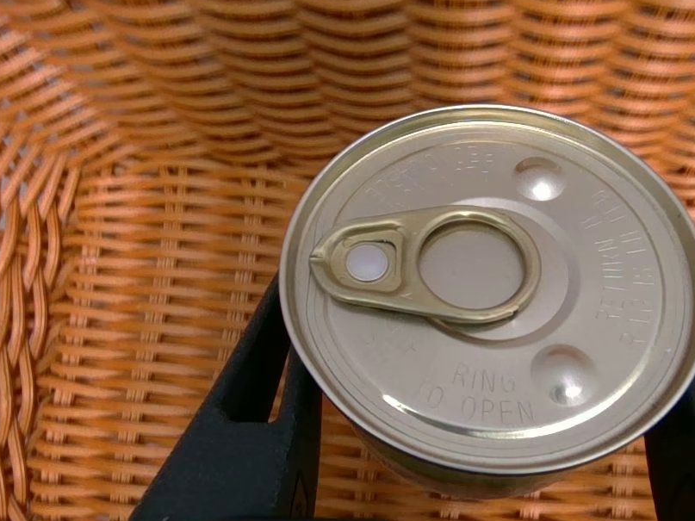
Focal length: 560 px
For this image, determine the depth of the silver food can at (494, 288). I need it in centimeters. 8.5 centimeters.
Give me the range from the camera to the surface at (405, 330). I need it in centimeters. 8.5 centimeters.
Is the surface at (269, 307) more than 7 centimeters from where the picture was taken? Yes.
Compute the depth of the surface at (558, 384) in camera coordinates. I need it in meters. 0.078 meters.
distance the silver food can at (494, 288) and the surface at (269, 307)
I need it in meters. 0.042 meters.
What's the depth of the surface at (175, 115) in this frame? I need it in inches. 6.8 inches.
